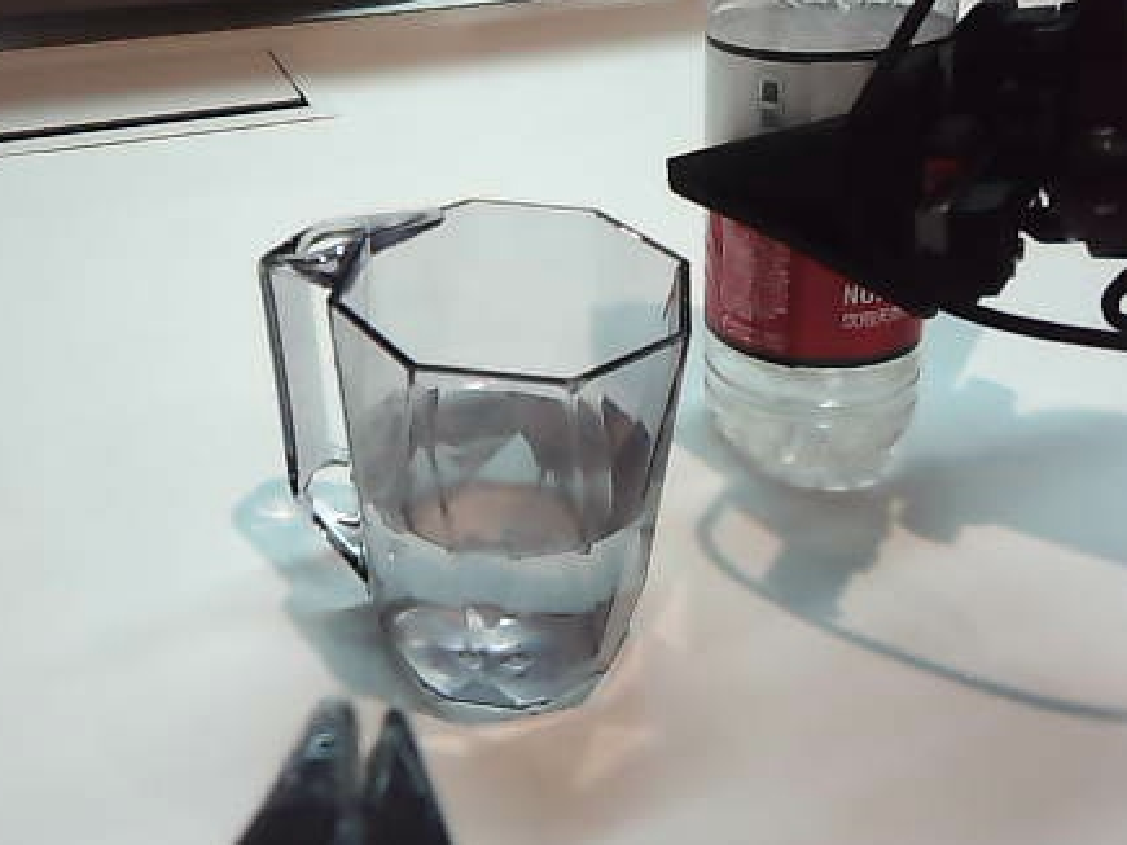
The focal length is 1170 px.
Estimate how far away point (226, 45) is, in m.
0.693
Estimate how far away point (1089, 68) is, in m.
0.268
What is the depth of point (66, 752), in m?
0.273
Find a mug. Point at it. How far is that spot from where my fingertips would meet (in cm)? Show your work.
Where the fingertips would meet: at (365, 754), depth ≈ 9.5 cm
Mug: at (501, 576), depth ≈ 26.0 cm
Ahead = object depth − fingertip depth = 26.0 − 9.5 = 16.5 cm
Right of the fingertips ≈ 1.4 cm
Down from the fingertips ≈ 2.7 cm
Distance = √(ahead² + right² + down²) = √(16.5² + 1.4² + 2.7²) = 16.8 cm
